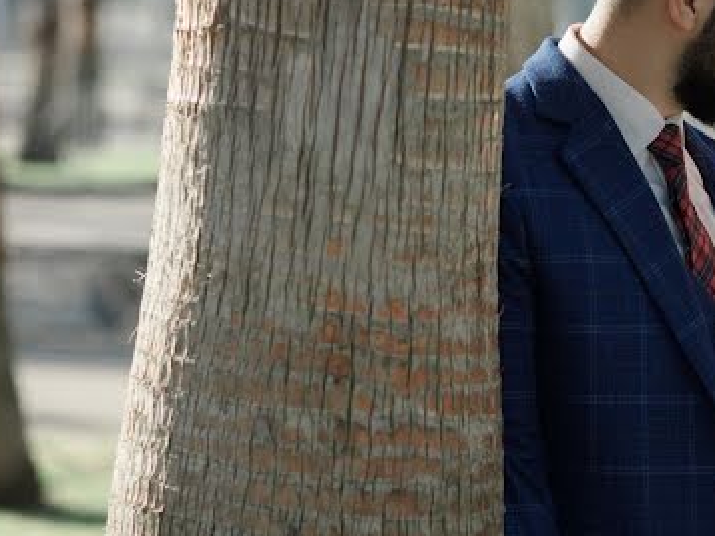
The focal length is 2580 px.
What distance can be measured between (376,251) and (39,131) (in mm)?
32805

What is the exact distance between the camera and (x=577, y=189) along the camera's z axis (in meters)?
3.69

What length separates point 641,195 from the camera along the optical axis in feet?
12.1

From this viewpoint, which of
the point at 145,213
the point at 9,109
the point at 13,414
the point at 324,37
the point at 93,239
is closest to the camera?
the point at 324,37

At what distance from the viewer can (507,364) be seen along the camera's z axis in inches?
140

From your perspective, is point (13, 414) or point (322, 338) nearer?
point (322, 338)

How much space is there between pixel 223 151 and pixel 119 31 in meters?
56.2

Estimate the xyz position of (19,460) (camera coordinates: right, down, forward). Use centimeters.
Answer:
(-160, 92, 1228)

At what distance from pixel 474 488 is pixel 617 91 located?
705 millimetres

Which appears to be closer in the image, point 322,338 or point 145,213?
point 322,338

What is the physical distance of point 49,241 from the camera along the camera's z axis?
2226cm

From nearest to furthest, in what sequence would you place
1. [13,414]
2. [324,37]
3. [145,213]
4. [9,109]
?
[324,37]
[13,414]
[145,213]
[9,109]

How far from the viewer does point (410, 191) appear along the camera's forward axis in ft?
10.9

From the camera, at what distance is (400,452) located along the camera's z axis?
332cm

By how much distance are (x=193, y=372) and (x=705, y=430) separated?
0.79m

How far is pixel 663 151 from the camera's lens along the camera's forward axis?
12.4 feet

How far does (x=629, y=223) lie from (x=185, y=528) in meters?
0.80

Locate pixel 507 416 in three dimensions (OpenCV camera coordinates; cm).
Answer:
(21, 21, 356)

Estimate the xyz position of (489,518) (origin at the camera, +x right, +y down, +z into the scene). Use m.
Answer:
(0.17, 0.33, 3.41)

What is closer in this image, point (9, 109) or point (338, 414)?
point (338, 414)

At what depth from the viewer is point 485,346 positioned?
3.41 metres

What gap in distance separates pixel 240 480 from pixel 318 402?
143 millimetres

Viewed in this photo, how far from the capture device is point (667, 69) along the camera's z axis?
3.72 m
